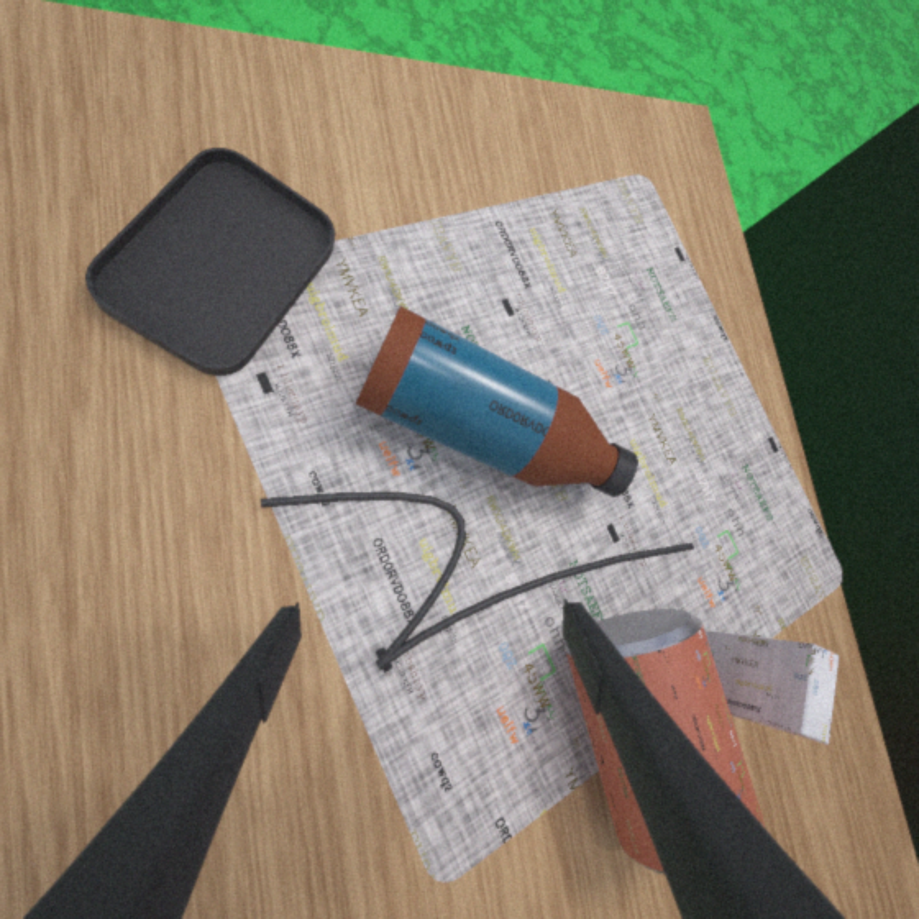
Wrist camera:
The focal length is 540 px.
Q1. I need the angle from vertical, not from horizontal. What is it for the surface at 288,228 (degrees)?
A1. About 90 deg

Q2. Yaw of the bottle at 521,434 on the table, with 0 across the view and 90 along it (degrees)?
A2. About 20 deg

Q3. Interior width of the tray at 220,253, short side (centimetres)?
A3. About 8.3 cm

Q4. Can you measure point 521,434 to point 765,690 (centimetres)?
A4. About 18.9 cm

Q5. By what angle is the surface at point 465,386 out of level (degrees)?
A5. About 14 deg

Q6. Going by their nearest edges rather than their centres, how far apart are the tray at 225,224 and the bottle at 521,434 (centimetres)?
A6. About 5.3 cm

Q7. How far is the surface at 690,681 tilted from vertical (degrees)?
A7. About 90 deg

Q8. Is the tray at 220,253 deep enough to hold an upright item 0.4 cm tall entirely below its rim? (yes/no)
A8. Yes

